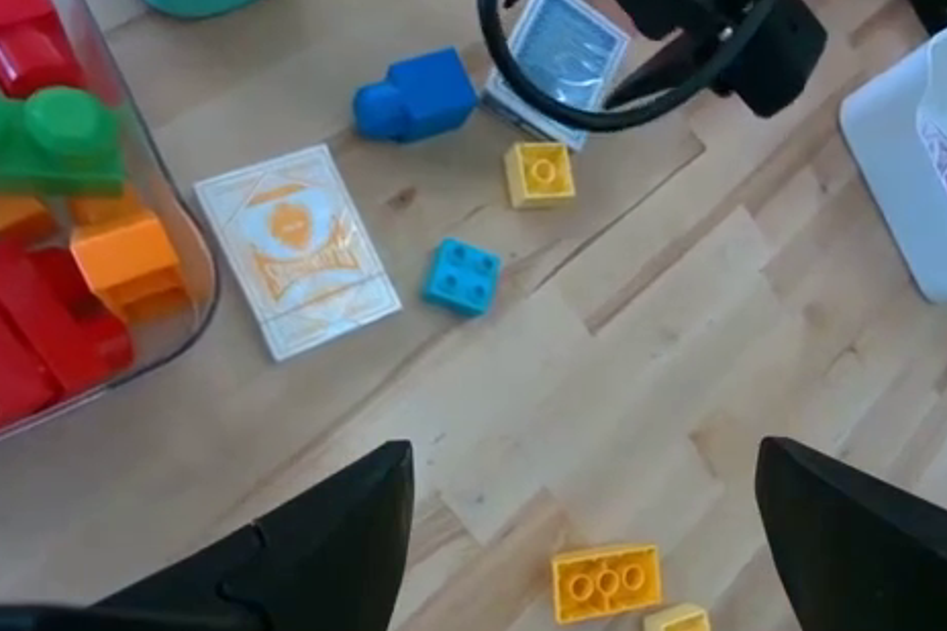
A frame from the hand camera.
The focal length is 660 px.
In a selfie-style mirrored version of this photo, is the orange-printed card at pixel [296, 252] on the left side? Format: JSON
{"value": "no"}

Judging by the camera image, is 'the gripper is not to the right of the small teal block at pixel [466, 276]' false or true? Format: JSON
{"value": "false"}

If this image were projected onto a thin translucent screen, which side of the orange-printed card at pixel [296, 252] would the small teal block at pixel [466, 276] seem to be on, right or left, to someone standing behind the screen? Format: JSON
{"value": "left"}

